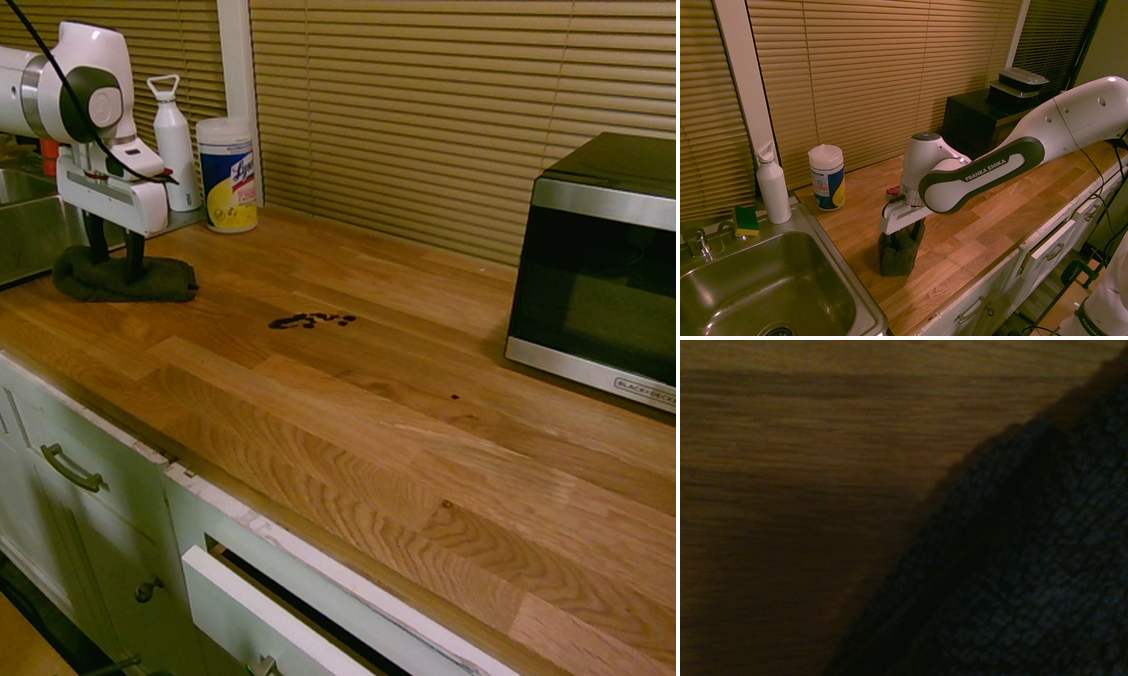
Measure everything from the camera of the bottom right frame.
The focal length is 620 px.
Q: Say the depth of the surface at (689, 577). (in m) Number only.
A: 0.183
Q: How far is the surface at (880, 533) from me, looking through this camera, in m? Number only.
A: 0.175
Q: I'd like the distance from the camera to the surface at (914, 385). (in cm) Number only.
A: 17.6
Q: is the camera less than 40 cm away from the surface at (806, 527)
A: Yes.
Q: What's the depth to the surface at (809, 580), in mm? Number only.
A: 178
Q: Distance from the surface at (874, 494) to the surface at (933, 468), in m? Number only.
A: 0.018
